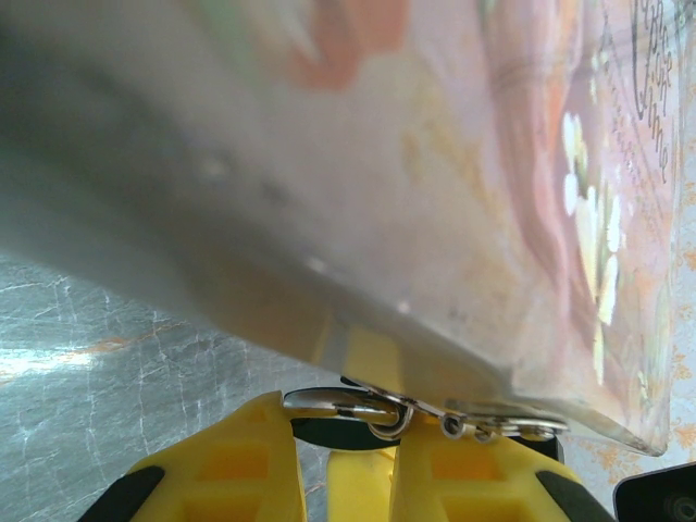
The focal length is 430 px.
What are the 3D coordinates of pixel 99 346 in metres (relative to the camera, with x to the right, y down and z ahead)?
(-0.088, 0.030, 0.153)

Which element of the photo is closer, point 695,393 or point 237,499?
point 237,499

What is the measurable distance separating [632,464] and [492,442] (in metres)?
0.634

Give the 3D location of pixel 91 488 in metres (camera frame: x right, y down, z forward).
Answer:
(-0.101, 0.091, 0.170)

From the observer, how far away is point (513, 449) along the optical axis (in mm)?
67

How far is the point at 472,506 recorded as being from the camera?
57mm

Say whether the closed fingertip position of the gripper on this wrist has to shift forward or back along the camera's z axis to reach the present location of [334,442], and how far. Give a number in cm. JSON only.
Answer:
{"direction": "back", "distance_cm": 1.9}

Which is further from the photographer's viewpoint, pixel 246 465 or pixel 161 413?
pixel 161 413

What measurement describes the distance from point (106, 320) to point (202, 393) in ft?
0.208

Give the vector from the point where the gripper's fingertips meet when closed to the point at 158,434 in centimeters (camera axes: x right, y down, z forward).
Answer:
(-8.2, 4.1, 9.2)

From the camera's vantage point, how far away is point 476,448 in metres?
0.069

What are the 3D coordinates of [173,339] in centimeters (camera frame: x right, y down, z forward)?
(-7.0, 3.2, 17.5)

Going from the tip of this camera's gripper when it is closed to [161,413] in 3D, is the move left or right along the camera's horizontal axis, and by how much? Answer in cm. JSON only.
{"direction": "left", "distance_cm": 7.9}

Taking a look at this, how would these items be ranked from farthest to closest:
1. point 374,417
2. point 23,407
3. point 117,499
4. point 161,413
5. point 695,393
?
point 695,393 → point 161,413 → point 23,407 → point 374,417 → point 117,499

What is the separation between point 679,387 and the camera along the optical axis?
531 mm

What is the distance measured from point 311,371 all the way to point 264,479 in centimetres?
19.4

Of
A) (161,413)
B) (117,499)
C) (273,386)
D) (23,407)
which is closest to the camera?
(117,499)

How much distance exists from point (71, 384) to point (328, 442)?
12.1cm

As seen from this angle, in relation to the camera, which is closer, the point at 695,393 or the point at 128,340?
the point at 128,340

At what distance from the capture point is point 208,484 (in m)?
0.060

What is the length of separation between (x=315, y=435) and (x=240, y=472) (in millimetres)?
16

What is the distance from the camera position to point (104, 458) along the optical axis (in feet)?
0.559

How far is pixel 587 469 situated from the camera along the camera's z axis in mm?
572

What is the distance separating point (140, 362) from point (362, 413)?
0.398 ft

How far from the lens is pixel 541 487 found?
5.8 cm

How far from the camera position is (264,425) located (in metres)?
0.076

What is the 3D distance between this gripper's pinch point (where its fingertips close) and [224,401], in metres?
0.134
